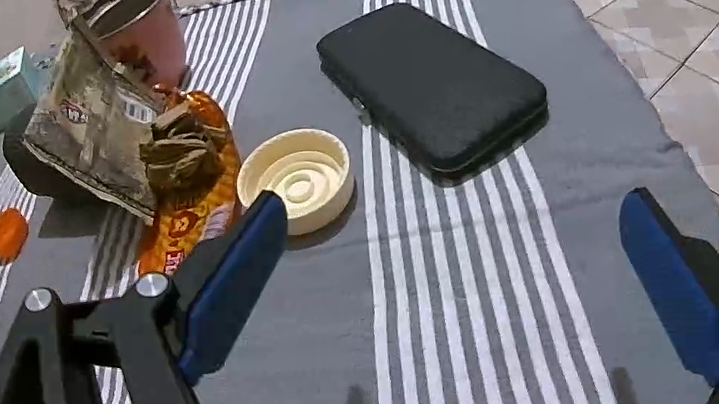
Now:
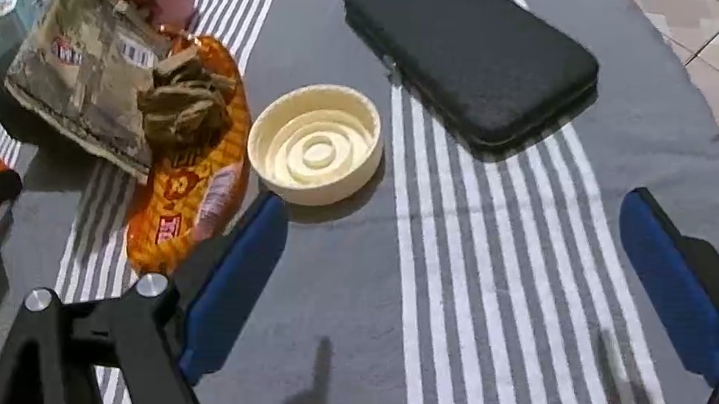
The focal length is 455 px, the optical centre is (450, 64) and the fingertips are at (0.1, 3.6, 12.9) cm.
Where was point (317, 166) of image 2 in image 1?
[298, 200]
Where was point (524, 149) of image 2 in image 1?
[479, 172]
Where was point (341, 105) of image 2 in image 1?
[317, 146]
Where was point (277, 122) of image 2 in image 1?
[262, 164]
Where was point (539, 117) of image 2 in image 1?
[492, 142]
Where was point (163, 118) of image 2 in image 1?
[163, 167]
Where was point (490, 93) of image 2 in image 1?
[446, 125]
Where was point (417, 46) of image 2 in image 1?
[383, 88]
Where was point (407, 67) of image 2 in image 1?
[374, 107]
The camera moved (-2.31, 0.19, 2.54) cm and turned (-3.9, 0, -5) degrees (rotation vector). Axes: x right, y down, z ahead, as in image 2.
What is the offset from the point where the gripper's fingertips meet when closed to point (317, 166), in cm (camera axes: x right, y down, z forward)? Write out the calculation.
Same point in image 1: (298, 200)
Lens distortion: too large to triangulate
Estimated depth ≈ 19.1 cm
Right of the camera ≈ -5.9 cm
Down from the camera ≈ 4.5 cm
From the fingertips = (right, down, depth) - fingertips = (-5.9, 4.5, 19.1) - (0.1, 3.6, 12.9) = (-6.0, 0.9, 6.2) cm
If I closed now, would that point be between the fingertips? no
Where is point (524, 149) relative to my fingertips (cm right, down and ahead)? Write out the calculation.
Same point in image 1: (479, 172)
Lens distortion: small
Corrected for the turn = (479, 172) rotated by (3.9, 0, 5) degrees = (471, 142)
Disparity in x = 471 - 524 = -53 px
Pixels from centre = 471 - 450 = 21 px
Depth = (focal length * move right - pixels from centre * move ahead) / disparity = (455 * (-2.31) - 21 * 2.54) / (-53) = (-1051.05 - 53.34) / (-53) = -1104.39 / (-53) = 20.8 cm
Right of the camera = (x - centre x) * depth / focal length = (524 - 450) * 20.8 / 455 = 3.4 cm
Down from the camera = (y - centre y) * depth / focal length = (149 - 64) * 20.8 / 455 = 3.9 cm
From the fingertips = (right, down, depth) - fingertips = (3.4, 3.9, 20.8) - (0.1, 3.6, 12.9) = (3.3, 0.3, 7.9) cm
If I closed now, would that point be between the fingertips? no
